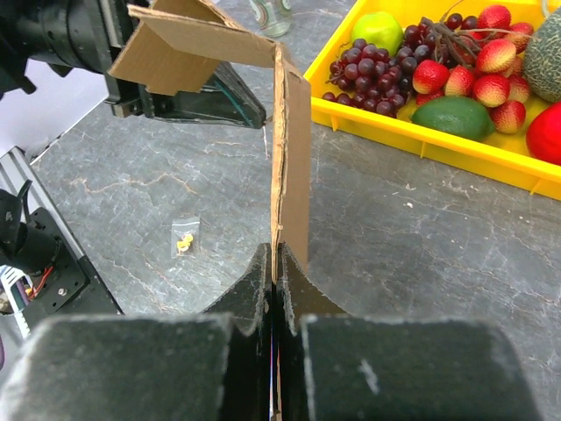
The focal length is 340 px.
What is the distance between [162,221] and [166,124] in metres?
0.193

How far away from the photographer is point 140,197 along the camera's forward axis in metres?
0.541

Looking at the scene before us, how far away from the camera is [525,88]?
405mm

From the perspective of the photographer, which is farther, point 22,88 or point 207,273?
point 207,273

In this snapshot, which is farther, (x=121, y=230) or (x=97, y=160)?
(x=97, y=160)

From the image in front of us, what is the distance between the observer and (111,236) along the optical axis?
52.1cm

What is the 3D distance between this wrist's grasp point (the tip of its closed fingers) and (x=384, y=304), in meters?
0.268

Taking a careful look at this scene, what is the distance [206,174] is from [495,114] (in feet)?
1.287

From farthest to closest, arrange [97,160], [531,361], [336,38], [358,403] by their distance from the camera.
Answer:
[97,160] > [336,38] > [531,361] > [358,403]

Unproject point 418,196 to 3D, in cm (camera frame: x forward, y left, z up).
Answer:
(41.9, -17.1, 1.7)

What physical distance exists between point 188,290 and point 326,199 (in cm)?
21.6

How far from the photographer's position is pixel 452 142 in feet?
1.210

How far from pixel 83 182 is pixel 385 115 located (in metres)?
0.505

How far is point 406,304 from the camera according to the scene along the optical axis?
0.369m

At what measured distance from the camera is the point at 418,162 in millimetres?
439

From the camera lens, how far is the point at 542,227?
366 millimetres

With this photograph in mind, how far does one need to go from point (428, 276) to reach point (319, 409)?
385 mm

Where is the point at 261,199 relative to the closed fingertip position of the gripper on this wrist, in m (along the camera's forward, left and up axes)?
(0.329, 0.022, 0.034)

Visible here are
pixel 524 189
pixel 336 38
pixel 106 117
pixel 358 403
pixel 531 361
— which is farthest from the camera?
pixel 106 117

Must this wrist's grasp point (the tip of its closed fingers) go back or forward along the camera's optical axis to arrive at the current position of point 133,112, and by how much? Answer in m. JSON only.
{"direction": "forward", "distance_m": 0.094}

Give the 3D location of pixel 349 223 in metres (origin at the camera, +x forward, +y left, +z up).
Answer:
(0.428, -0.088, -0.015)

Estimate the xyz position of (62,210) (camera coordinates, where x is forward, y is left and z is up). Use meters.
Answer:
(0.575, 0.366, 0.000)

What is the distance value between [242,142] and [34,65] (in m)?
0.449

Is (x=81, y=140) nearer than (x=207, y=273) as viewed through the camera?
No

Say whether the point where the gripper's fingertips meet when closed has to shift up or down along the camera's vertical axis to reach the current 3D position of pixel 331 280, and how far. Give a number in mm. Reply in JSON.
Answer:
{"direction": "down", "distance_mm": 63}

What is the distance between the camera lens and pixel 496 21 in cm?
40.3

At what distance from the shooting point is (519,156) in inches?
13.53
